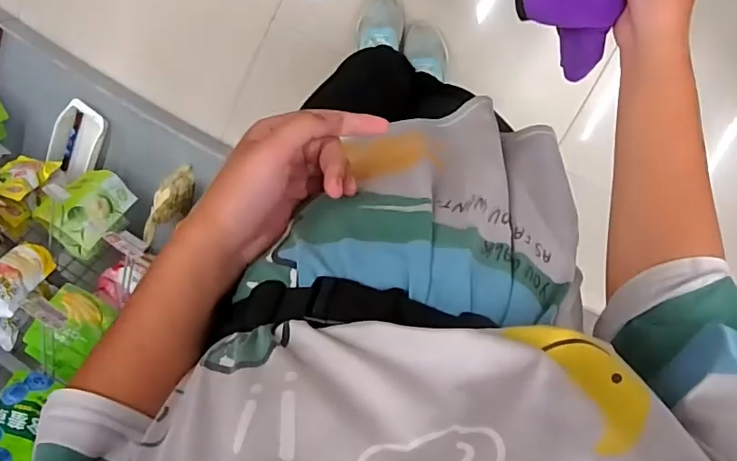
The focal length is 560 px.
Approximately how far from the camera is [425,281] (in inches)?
13.67

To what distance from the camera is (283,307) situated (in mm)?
340

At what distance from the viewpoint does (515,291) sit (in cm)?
36.1

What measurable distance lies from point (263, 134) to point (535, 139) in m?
0.27

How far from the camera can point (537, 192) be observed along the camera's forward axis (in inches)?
17.51

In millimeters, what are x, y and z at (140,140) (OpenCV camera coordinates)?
(-599, -203, 1337)

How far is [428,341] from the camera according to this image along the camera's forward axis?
28.8 centimetres

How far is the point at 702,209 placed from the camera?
353 mm

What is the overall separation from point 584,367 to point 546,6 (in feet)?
0.95

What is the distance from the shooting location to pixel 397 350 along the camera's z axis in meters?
0.29

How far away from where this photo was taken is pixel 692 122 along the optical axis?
0.36 metres

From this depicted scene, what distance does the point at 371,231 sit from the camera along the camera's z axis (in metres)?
0.37

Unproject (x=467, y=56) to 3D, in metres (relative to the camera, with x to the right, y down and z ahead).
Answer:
(0.241, -0.430, 1.307)

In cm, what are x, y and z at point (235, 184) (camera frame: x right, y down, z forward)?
(-9.0, -2.8, 36.4)
